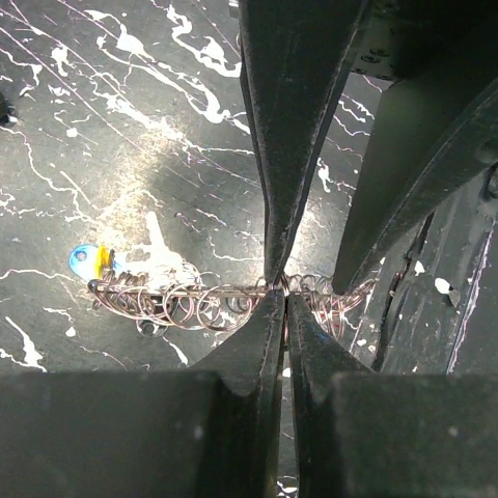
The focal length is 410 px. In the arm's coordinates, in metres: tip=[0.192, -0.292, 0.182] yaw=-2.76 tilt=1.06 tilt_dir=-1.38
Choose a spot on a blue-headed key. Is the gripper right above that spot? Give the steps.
Blue-headed key: pixel (82, 259)
Where the gripper would land: (218, 309)
Error right in the image ≈ -0.094 m
Error up in the image ≈ 0.031 m
Image right, in the arm's axes = (cos(yaw), sin(yaw)) = (cos(-2.76), sin(-2.76)) = (-0.928, -0.372)
Image up, in the arm's axes = (-sin(yaw), cos(yaw)) = (0.372, -0.928)
Move = error right × image right + error up × image up = -0.094 × (-0.928, -0.372) + 0.031 × (0.372, -0.928) = (0.099, 0.006) m
New position = tip + move = (0.192, -0.292) + (0.099, 0.006) = (0.291, -0.286) m
Distance to move = √(0.099² + 0.006²) = 0.099 m
Lined up (within 0.02 m)? 0.099 ≥ 0.02, so no
